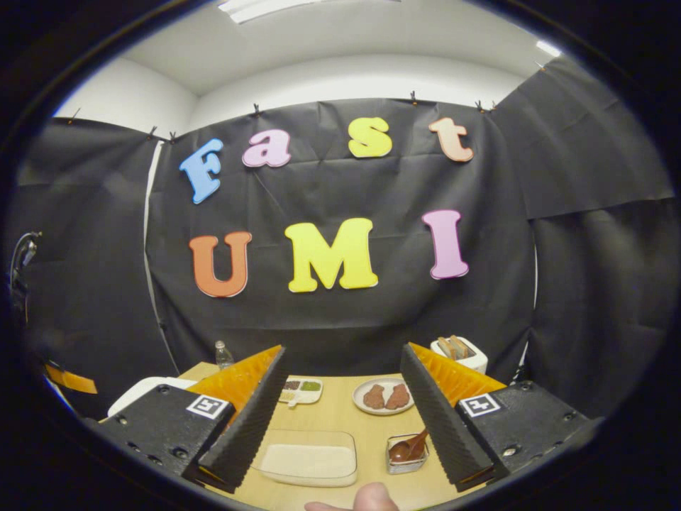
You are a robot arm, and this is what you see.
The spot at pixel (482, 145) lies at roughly 879 mm from the camera.
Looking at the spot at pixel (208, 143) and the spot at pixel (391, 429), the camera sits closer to the spot at pixel (391, 429).
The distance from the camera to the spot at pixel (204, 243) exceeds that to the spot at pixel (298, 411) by 375 mm.
